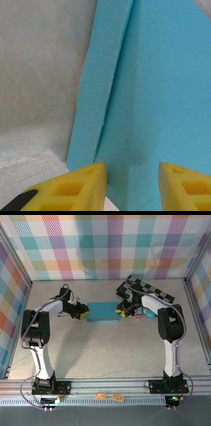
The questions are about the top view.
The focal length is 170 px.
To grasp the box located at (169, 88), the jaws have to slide right.
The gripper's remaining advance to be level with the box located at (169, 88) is 4 cm.
